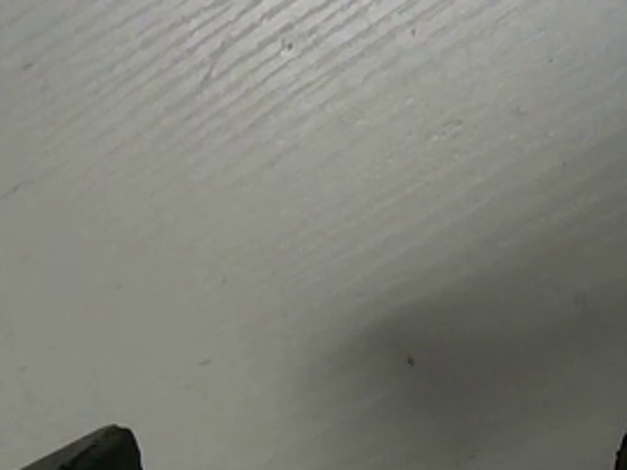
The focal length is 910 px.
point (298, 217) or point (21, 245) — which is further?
point (21, 245)

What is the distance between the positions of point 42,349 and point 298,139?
0.284ft

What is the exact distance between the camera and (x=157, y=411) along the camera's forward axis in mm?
227

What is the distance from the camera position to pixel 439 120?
19.2cm

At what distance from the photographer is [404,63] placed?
192 millimetres

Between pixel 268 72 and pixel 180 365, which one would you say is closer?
pixel 268 72

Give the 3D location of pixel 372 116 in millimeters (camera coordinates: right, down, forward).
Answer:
(13, -25, 196)

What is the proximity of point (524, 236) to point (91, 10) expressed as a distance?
105 millimetres

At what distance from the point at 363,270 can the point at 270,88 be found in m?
0.044

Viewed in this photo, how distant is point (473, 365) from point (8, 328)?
117 mm

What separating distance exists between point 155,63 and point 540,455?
0.123m

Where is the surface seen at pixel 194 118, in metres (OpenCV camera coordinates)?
(-0.025, -0.025, 0.207)

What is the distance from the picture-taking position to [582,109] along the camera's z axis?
0.184m

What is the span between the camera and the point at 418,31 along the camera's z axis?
7.46 inches

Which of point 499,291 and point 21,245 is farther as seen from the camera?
point 21,245

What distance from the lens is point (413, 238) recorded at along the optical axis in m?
0.199

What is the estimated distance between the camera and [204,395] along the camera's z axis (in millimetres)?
223

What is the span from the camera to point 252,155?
0.205m

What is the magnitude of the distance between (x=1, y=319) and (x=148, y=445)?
0.048 m

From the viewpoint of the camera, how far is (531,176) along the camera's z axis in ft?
0.621

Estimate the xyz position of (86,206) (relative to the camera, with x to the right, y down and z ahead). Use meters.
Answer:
(-0.052, -0.006, 0.219)
